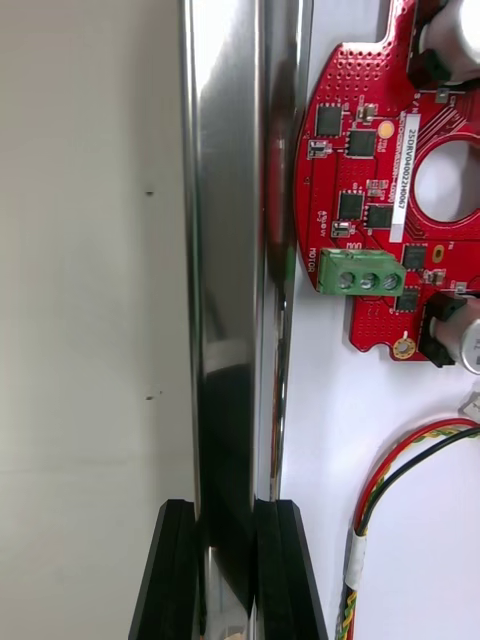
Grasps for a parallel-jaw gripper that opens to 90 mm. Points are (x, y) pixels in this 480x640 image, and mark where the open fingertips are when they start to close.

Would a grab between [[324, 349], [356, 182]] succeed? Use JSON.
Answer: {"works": true}

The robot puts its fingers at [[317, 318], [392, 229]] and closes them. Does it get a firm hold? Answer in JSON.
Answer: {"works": false, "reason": "slips"}

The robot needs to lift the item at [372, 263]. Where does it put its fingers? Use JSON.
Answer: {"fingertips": [[351, 327], [356, 217]]}

